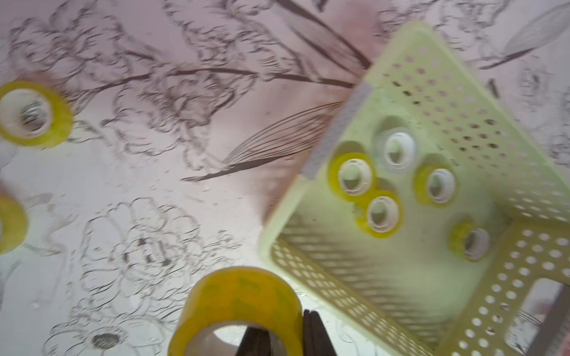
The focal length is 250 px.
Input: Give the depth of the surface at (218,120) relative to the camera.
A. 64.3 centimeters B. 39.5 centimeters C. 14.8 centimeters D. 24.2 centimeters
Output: D
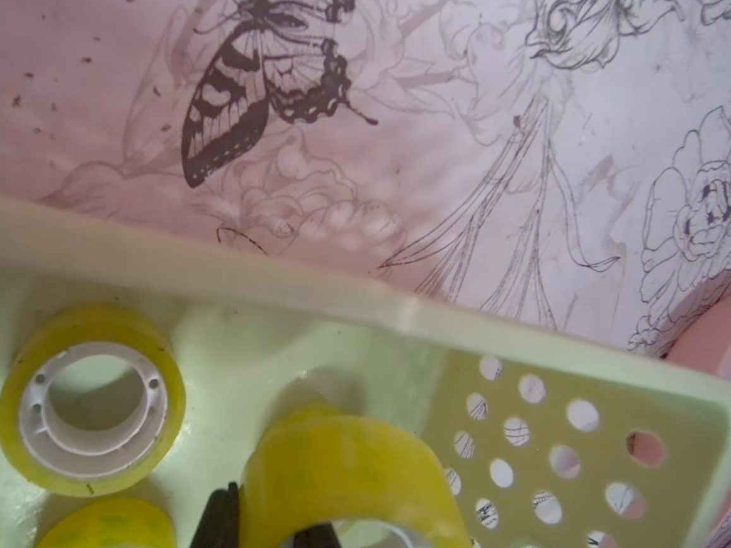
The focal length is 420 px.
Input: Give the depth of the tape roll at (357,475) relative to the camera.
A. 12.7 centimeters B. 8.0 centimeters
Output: B
